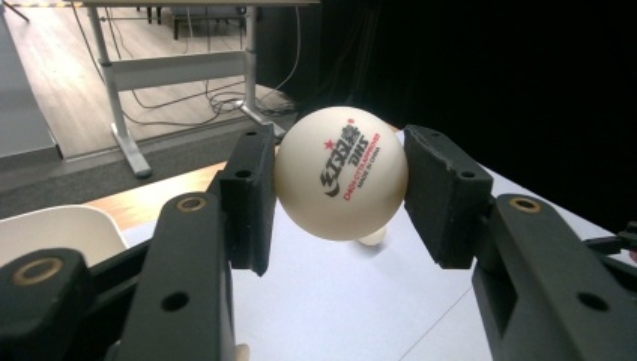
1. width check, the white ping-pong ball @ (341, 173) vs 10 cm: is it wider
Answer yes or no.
No.
